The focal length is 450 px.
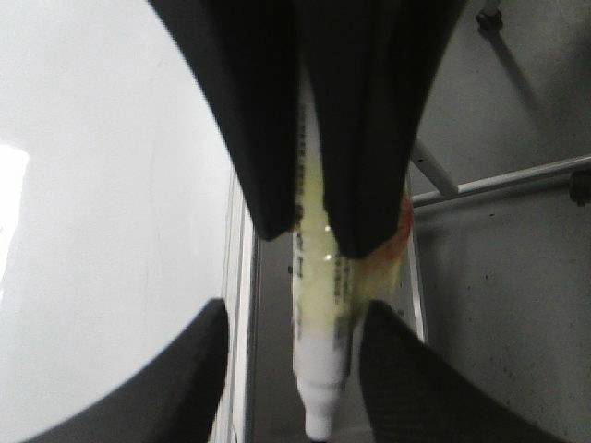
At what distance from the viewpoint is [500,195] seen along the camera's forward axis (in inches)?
42.03

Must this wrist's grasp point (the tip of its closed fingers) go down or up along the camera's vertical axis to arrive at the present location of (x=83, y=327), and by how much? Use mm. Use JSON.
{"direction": "down", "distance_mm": 37}

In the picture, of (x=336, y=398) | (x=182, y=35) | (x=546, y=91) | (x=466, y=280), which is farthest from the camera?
(x=546, y=91)

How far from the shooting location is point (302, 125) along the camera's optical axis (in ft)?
0.351

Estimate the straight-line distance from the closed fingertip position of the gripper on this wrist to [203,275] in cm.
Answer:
17.6

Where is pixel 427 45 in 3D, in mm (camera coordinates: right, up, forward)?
(28, 34, 98)

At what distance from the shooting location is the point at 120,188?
11.66 inches

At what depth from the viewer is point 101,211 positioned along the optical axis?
288 millimetres

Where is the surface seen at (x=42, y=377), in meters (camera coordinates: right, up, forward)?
(-0.136, -0.093, 0.246)

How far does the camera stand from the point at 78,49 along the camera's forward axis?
1.094ft

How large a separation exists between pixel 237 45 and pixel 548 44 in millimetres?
1299

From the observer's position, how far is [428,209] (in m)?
1.150

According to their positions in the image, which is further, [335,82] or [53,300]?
[53,300]

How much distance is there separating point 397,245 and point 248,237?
0.576 feet

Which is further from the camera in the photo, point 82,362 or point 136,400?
point 82,362

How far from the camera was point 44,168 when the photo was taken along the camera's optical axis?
293 mm

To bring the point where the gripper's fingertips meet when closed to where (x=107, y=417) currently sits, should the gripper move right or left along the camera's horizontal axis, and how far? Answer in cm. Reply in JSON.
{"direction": "left", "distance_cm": 2.6}

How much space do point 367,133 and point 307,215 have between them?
0.091ft

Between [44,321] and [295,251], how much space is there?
0.206 metres

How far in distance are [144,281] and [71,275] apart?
0.135 ft

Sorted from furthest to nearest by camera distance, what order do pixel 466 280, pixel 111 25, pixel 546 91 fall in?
1. pixel 546 91
2. pixel 466 280
3. pixel 111 25

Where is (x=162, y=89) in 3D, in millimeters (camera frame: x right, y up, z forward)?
(-98, 83, 333)

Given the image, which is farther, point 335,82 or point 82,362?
point 82,362

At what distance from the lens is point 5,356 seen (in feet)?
0.809

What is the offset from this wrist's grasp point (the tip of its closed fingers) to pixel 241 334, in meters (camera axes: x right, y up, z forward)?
(-0.032, -0.045, 0.153)

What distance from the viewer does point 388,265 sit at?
129 millimetres

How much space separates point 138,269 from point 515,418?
245 mm
